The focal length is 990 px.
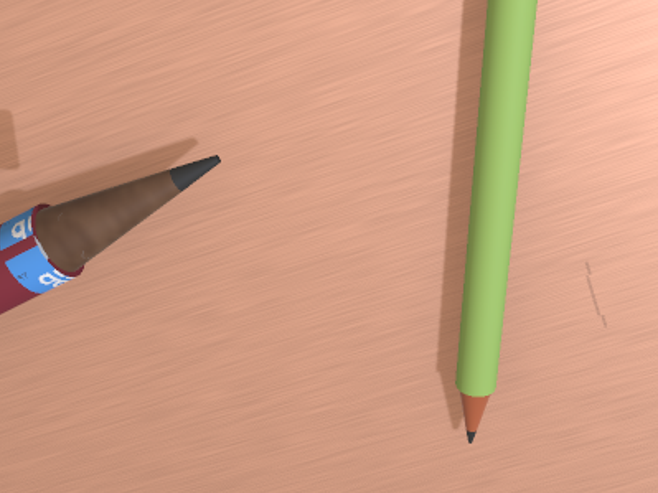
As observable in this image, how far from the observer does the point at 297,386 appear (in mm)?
255

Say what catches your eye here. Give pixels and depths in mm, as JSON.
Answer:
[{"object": "pen", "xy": [500, 122], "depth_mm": 208}]

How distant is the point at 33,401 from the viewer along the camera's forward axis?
261 millimetres

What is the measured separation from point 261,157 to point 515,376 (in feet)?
0.282

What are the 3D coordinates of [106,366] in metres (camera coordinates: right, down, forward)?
(-0.057, 0.031, 0.255)

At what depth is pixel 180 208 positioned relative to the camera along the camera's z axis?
0.232 m

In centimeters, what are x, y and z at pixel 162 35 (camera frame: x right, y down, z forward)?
(-3.6, -4.5, 21.3)

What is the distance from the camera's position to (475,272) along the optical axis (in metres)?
0.226

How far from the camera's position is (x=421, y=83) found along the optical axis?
0.705ft

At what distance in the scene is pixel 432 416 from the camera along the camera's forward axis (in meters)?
0.257

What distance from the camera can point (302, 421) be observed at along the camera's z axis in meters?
0.260

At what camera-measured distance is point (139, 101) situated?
220 millimetres
